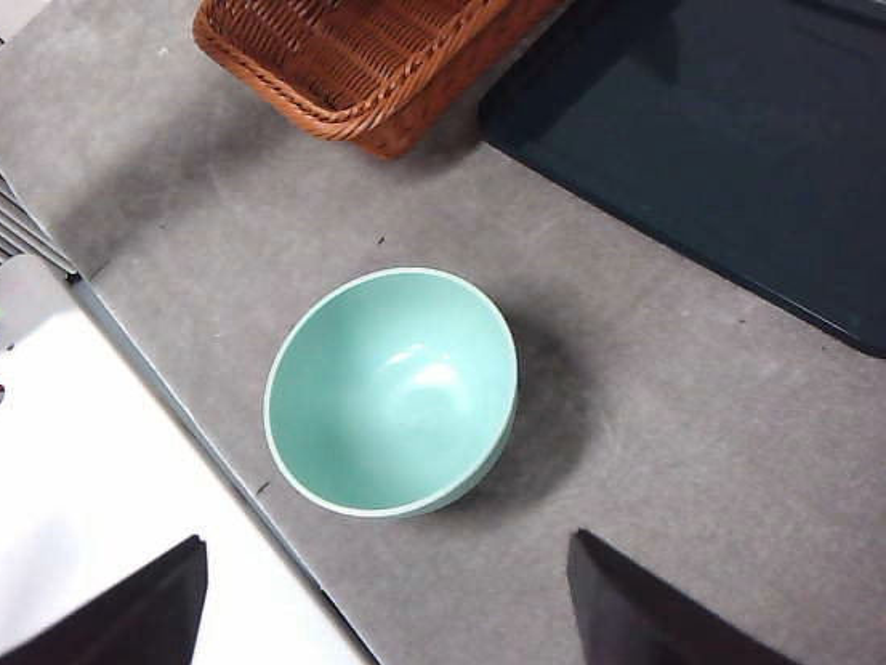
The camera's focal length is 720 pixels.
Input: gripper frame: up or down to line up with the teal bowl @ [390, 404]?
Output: Down
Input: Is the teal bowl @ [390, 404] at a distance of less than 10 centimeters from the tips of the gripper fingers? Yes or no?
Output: No
